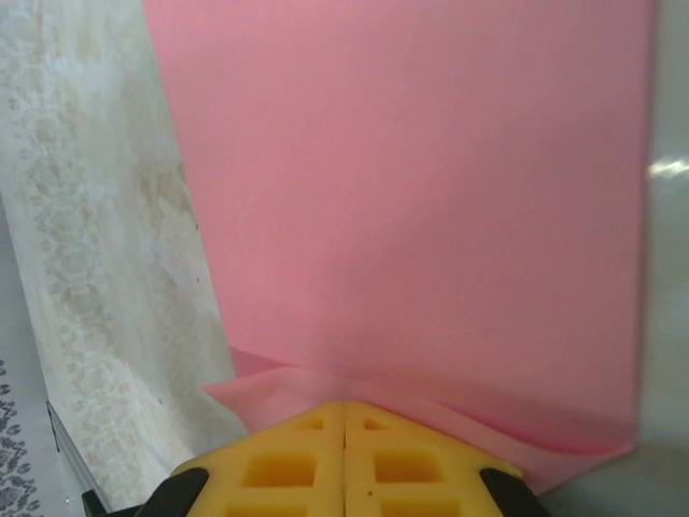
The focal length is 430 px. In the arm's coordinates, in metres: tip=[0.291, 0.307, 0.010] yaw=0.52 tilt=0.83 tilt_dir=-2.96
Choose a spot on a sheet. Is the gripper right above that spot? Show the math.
Sheet: pixel (420, 194)
Where the gripper would land: (354, 419)
Error right in the image ≈ 0.017 m
Error up in the image ≈ 0.050 m
Image right, in the arm's axes = (cos(yaw), sin(yaw)) = (cos(0.52), sin(0.52)) = (0.868, 0.497)
Image up, in the arm's axes = (-sin(yaw), cos(yaw)) = (-0.497, 0.868)
Move = error right · image right + error up · image up = 0.017 · (0.868, 0.497) + 0.050 · (-0.497, 0.868) = (-0.010, 0.052) m
New position = tip + move = (0.291, 0.307) + (-0.010, 0.052) = (0.281, 0.359) m
Distance to move = √((-0.010)² + 0.052²) = 0.053 m
Lined up (within 0.02 m)? 0.053 ≥ 0.02, so no
